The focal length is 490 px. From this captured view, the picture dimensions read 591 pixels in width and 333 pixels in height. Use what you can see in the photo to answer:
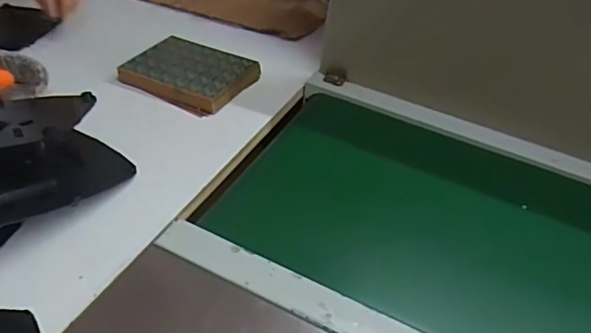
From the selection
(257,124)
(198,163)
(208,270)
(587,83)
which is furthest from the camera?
(587,83)

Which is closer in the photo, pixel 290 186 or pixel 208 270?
pixel 208 270

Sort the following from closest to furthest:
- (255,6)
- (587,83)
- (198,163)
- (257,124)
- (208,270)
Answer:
(208,270), (198,163), (257,124), (587,83), (255,6)

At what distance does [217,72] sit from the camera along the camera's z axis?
0.694 metres

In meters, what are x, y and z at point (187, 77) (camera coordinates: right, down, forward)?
(-0.149, -0.122, 0.681)

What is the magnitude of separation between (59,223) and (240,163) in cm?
20.2

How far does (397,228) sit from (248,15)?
1.555ft

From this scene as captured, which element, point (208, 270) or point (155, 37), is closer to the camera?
point (208, 270)

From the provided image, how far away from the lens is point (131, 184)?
53.2cm

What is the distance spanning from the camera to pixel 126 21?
0.852 m

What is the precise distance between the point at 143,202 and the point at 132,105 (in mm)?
185

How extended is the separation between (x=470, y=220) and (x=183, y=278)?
349 mm

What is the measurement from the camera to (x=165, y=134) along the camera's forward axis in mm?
607

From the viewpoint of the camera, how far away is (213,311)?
415 millimetres

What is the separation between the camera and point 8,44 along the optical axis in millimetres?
745

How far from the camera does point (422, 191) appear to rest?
596mm

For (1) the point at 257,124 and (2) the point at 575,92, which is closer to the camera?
(1) the point at 257,124

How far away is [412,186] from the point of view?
0.597 meters

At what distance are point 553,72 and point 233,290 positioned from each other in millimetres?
716

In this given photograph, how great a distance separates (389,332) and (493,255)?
25.5 centimetres

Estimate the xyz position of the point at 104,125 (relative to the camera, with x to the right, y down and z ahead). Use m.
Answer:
(-0.230, -0.049, 0.597)

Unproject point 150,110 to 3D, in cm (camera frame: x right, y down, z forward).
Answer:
(-18.8, -7.3, 64.2)

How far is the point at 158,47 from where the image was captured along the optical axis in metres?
0.738
